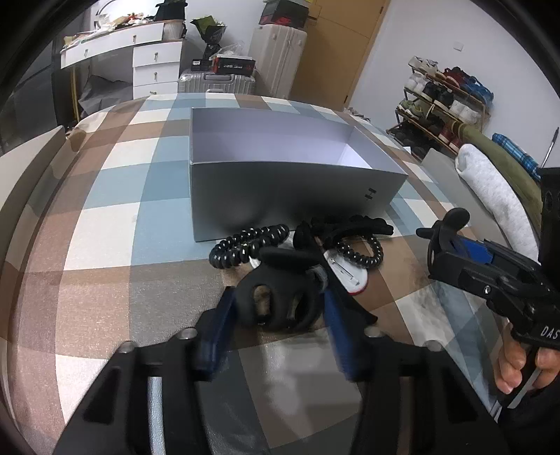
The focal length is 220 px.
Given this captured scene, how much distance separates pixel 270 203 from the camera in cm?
14.2

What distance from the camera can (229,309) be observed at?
0.094 meters

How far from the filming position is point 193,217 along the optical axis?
12.8 centimetres

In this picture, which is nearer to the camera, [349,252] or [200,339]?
[200,339]

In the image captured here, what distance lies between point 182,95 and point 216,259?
42.7cm

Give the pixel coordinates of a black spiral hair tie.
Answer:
[245, 242]

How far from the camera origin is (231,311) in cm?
9.5

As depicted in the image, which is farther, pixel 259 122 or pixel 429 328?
pixel 259 122

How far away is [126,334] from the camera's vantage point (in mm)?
94

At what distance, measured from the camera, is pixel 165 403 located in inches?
1.66

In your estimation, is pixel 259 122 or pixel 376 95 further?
pixel 376 95

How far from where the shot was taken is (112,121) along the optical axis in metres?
0.238

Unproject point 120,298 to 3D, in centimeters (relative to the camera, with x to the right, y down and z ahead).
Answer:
(-10.2, 3.8, 10.6)

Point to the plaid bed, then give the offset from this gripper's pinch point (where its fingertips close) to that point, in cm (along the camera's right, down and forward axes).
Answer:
[105, 228], offset (-14.1, -4.4, 0.1)

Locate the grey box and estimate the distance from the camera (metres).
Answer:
(280, 196), 0.140 metres

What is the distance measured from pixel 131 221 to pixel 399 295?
0.233 metres

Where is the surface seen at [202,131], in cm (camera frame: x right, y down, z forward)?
(-7.1, -9.9, 17.1)

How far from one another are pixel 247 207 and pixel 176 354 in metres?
0.099

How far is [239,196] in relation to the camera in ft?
0.420

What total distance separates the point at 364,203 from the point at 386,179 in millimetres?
30
